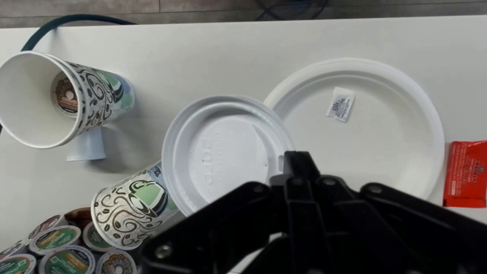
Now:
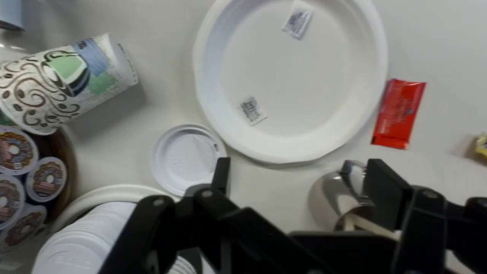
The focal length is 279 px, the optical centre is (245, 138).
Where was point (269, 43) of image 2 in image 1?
[316, 129]
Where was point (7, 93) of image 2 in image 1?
[108, 226]
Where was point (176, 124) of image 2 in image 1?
hidden
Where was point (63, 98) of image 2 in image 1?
[149, 220]
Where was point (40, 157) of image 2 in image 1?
[136, 267]
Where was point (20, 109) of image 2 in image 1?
[119, 236]
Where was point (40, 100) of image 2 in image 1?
[132, 226]
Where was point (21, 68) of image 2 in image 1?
[114, 202]
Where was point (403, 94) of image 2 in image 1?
[468, 154]
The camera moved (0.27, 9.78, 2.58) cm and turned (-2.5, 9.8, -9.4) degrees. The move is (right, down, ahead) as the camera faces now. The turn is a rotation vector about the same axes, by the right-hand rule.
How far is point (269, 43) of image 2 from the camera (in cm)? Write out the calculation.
Same point in image 1: (316, 129)
Lens distortion: small
Corrected for the turn = (316, 129) rotated by (2.5, -9.8, 9.4) degrees = (269, 125)
Shift in y = 125 − 43 = 82 px
Pixels from centre = 125 − 138 = -13 px
Depth = (focal length × move down − pixels from centre × move ahead) / shift = (279 × 9.78 − (-13) × 2.58) / 82 = (2728.62 − (-33.54)) / 82 = 2762.16 / 82 = 33.7 cm
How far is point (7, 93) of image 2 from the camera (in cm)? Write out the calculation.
Same point in image 1: (108, 226)
Lens distortion: small
Corrected for the turn = (108, 226) rotated by (2.5, -9.8, 9.4) degrees = (31, 192)
Shift in y = 192 − 93 = 99 px
Pixels from centre = 192 − 138 = 54 px
Depth = (focal length × move down − pixels from centre × move ahead) / shift = (279 × 9.78 − 54 × 2.58) / 99 = (2728.62 − 139.32) / 99 = 2589.3 / 99 = 26.2 cm
